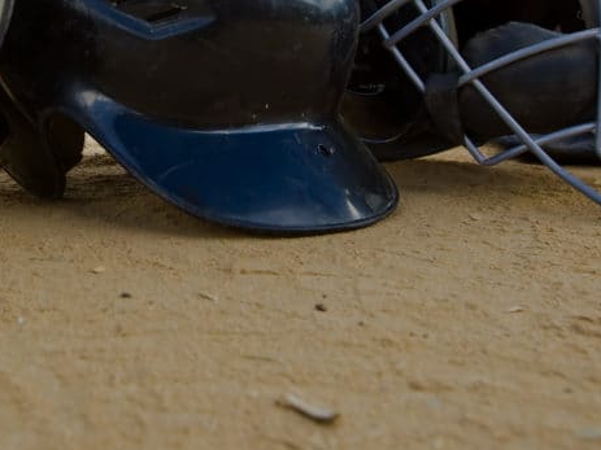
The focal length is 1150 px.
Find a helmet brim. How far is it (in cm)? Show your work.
Location: (251, 173)
Opposite edges: (75, 117), (397, 199)
Size in the image = sqrt((397 - 75)**2 + (199 - 117)**2) = 332 px
True size ~ 17.4 cm
Distance from the camera = focal length * true size / size in the image = 1150 * 17.4 / 332 = 60.3 cm
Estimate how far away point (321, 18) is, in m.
0.62
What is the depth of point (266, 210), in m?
0.58
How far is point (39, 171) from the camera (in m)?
0.66
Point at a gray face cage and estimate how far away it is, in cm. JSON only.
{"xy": [530, 59], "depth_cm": 65.4}
